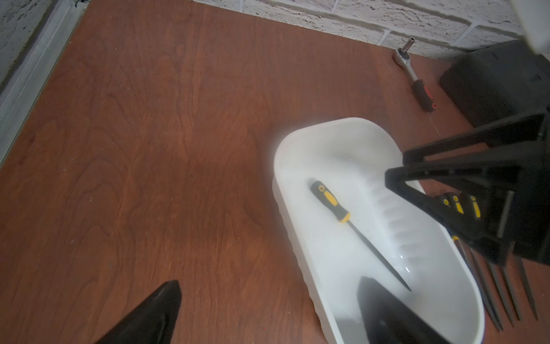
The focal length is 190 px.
In this picture, the black-and-yellow handle @ <319, 190> is left of the gripper or right? -> right
What distance is the white storage box @ <342, 153> from the robot's fingertips (centimetres)? Round it. Don't use digits. -> twenty-four centimetres
